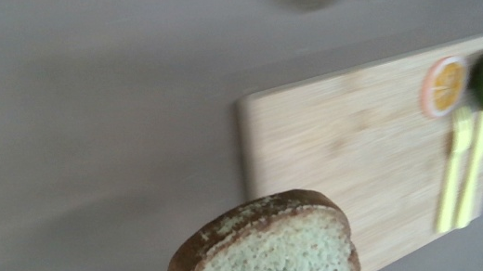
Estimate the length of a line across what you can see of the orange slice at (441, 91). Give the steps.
Real size ≈ 6.0 cm
Opposite edges: (429, 116), (458, 57)
Apparent size = √((458 - 429)² + (116 - 57)²) = 66 px
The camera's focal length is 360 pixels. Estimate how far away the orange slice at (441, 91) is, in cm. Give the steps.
Distance from the camera = focal length · real size / apparent size = 360 · 6.0 / 66 = 32.7 cm
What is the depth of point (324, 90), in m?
0.29
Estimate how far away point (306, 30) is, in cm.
28.1
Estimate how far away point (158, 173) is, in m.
0.27
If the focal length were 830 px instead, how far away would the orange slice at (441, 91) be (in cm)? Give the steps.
Distance from the camera = focal length · real size / apparent size = 830 · 6.0 / 66 = 75.5 cm
